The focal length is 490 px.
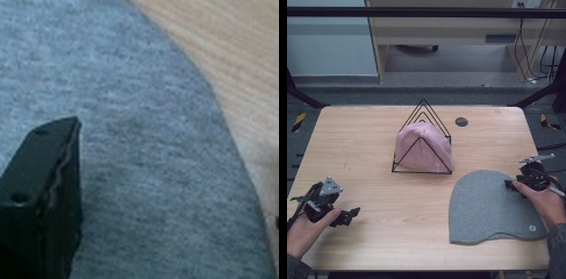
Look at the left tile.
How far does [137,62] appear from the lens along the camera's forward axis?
0.398 ft

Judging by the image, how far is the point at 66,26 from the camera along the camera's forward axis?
0.126m

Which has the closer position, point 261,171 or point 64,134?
point 64,134

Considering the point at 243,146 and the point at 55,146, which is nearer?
the point at 55,146

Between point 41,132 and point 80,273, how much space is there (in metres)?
0.035

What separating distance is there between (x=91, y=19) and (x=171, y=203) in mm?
52

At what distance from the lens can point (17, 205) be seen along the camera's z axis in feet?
0.221

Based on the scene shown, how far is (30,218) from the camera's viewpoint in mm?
68

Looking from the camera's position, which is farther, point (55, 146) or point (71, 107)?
point (71, 107)

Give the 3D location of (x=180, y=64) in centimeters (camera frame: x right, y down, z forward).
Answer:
(1.0, -1.9, 12.1)

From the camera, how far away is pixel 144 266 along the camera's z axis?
107 mm

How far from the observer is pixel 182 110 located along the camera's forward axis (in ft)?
0.381

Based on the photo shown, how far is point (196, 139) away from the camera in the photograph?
0.113m

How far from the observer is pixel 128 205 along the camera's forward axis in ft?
0.361

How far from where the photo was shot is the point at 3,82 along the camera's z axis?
0.403 feet

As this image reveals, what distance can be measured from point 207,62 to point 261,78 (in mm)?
14

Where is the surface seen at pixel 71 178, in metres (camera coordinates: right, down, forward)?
(-0.012, 0.007, 0.088)

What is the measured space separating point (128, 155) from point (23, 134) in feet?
0.085

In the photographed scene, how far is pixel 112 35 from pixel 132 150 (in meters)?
0.032

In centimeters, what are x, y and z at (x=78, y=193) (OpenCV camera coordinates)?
(-1.3, 1.1, 10.4)
